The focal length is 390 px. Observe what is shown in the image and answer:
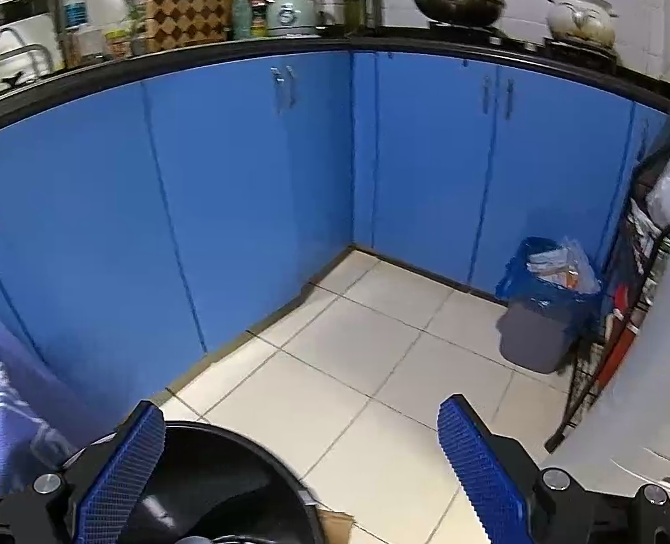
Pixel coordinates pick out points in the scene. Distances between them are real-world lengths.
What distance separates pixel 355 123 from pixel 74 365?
3.439 ft

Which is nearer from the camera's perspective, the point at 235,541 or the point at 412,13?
the point at 235,541

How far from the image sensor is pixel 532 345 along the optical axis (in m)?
0.941

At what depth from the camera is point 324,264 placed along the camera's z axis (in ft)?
4.340

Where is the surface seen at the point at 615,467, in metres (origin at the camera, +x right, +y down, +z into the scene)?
(0.431, 0.280, 0.420)

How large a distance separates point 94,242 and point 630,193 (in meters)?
1.168

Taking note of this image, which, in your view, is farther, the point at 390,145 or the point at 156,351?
the point at 390,145

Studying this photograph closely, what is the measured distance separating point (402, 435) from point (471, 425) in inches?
32.25

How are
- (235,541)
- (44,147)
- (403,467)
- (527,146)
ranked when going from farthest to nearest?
(527,146) > (403,467) > (44,147) > (235,541)

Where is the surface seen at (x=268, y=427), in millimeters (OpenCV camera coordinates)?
(-150, 359, 843)

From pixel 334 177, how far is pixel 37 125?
88.5cm

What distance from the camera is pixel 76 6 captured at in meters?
0.742

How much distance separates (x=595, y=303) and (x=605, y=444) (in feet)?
1.477

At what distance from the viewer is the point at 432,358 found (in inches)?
40.73

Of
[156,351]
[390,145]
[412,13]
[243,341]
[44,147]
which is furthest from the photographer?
[412,13]

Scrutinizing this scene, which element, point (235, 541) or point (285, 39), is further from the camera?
point (285, 39)

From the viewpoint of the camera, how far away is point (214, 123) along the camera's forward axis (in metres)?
0.753

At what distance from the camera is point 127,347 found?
74.7cm

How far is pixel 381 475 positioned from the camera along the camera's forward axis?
74.2cm

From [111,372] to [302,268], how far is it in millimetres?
644

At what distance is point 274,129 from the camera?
35.36 inches

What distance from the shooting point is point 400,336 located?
3.630ft

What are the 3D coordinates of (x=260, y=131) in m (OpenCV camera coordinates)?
(-0.168, -0.331, 0.865)
